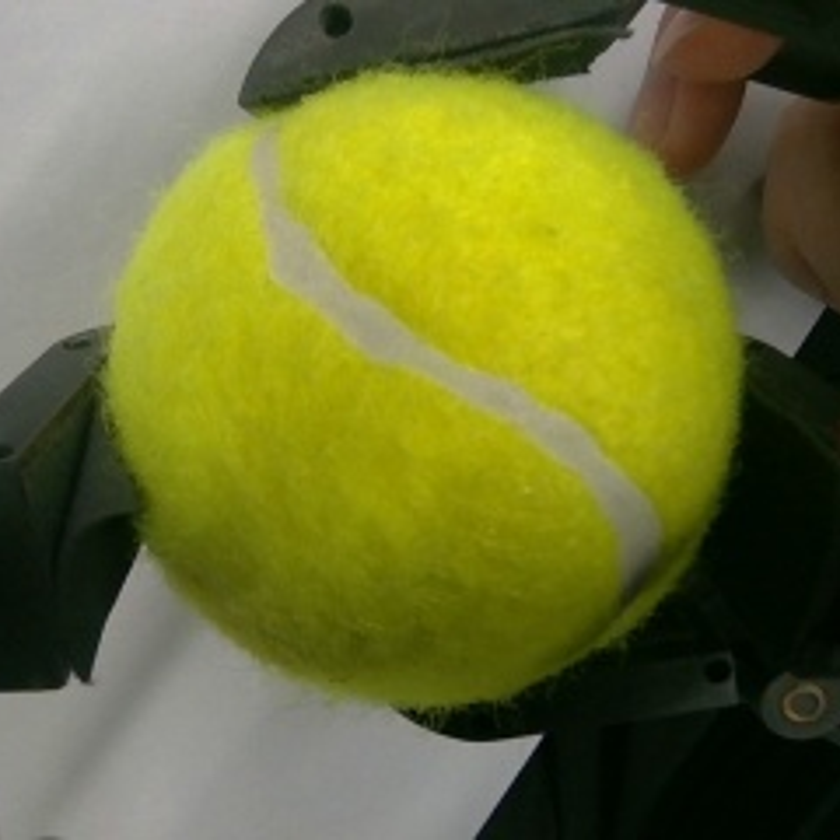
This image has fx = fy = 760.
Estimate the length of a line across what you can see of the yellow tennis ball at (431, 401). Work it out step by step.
Actual span ≈ 6.8 cm
Endpoints: (341, 84), (515, 693)
Span in pixels = sqrt((515 - 341)^2 + (693 - 84)^2) = 633 px
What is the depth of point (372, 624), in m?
0.077
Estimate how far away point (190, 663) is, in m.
0.161
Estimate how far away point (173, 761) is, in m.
0.164
